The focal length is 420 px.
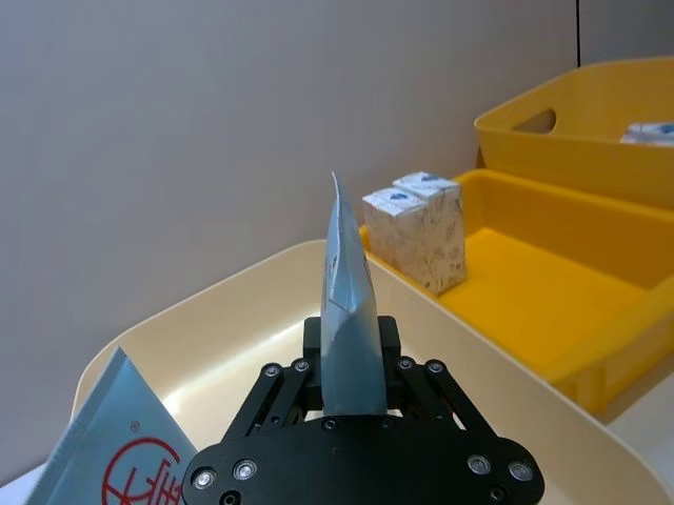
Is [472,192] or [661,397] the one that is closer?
[661,397]

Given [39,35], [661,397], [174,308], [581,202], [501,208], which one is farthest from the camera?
[501,208]

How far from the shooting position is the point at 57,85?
11.35 inches

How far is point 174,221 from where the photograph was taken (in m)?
0.355

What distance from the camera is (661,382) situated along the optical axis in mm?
262

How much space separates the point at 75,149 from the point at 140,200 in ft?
0.189

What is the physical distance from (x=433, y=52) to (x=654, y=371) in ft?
1.075

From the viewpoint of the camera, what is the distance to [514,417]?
0.767ft

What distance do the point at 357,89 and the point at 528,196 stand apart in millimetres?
189

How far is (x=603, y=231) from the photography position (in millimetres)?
333

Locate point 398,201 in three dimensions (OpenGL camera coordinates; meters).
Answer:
(0.054, 0.046, -0.357)

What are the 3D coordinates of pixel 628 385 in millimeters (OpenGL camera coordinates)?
(187, -84, -263)

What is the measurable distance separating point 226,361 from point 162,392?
0.063 metres

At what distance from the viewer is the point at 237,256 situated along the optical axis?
391 millimetres

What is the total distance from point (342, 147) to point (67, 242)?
24.9 cm

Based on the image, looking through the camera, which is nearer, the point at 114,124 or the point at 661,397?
the point at 661,397

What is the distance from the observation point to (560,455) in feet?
0.672

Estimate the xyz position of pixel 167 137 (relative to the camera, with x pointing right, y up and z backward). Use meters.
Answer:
(-0.134, 0.094, -0.330)

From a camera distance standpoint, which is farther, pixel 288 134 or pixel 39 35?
pixel 288 134

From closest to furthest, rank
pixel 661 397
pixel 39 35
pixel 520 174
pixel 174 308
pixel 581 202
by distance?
pixel 661 397 < pixel 39 35 < pixel 581 202 < pixel 174 308 < pixel 520 174

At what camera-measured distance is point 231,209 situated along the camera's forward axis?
1.225 feet

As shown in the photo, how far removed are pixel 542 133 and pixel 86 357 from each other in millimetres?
547

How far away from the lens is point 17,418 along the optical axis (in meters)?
0.353
